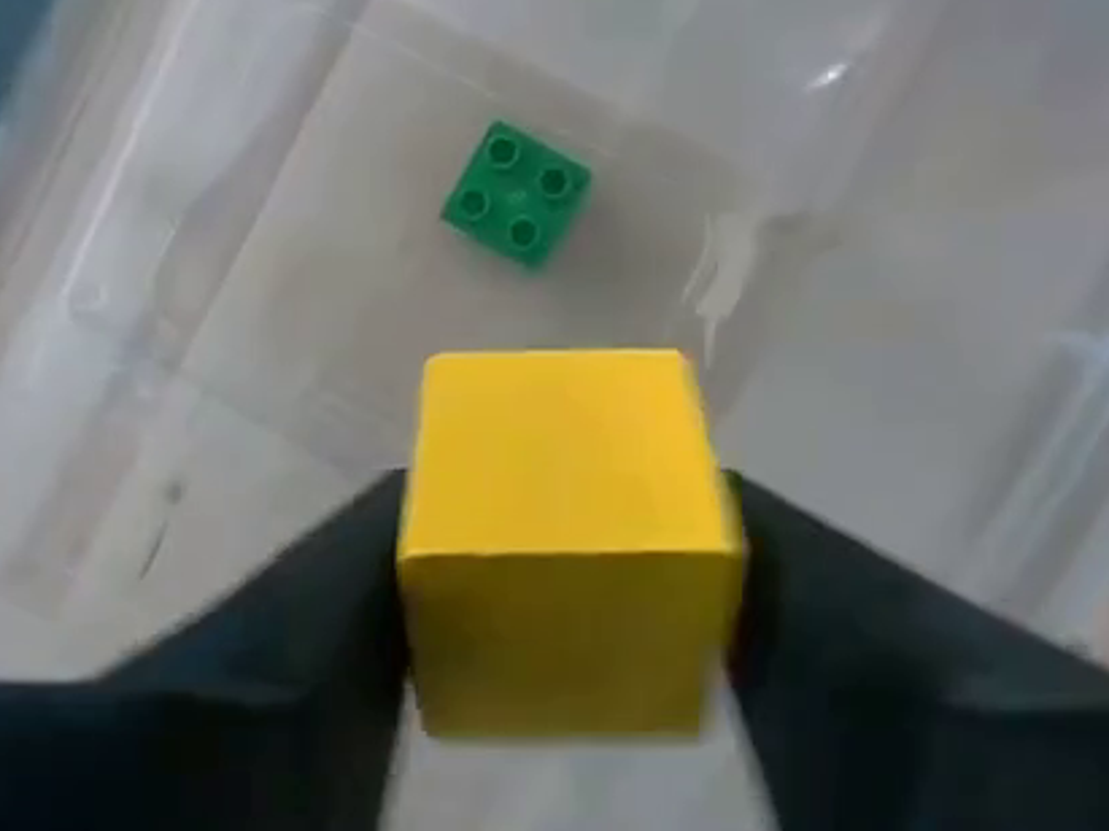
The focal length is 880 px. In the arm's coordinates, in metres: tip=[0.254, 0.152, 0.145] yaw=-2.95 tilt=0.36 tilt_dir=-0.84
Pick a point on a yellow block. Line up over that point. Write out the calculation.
Yellow block: at (570, 530)
Spot straight below the gripper: (569, 513)
Offset right in the picture ~ 0.003 m
Offset up in the picture ~ 0.005 m
Picture right, in the arm's axes = (cos(yaw), sin(yaw)) = (cos(-2.95), sin(-2.95)) = (-0.982, -0.190)
Picture up, in the arm's axes = (-sin(yaw), cos(yaw)) = (0.190, -0.982)
Move = offset right * picture right + offset up * picture up = 0.003 * (-0.982, -0.190) + 0.005 * (0.190, -0.982) = (-0.002, -0.005) m
Target = tip + move = (0.254, 0.152) + (-0.002, -0.005) = (0.252, 0.147) m
Distance to move = sqrt((-0.002)**2 + (-0.005)**2) = 0.005 m
Already lined up (within 0.02 m)? 0.005 < 0.02, so yes
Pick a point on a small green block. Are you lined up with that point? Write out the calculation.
Small green block: at (516, 190)
Spot straight below the gripper: (569, 513)
Offset right in the picture ~ -0.030 m
Offset up in the picture ~ 0.063 m
Picture right, in the arm's axes = (cos(yaw), sin(yaw)) = (cos(-2.95), sin(-2.95)) = (-0.982, -0.190)
Picture up, in the arm's axes = (-sin(yaw), cos(yaw)) = (0.190, -0.982)
Move = offset right * picture right + offset up * picture up = -0.030 * (-0.982, -0.190) + 0.063 * (0.190, -0.982) = (0.041, -0.056) m
Target = tip + move = (0.254, 0.152) + (0.041, -0.056) = (0.295, 0.096) m
Distance to move = sqrt(0.041**2 + (-0.056)**2) = 0.069 m
Lined up (within 0.02 m)? 0.069 >= 0.02, so no
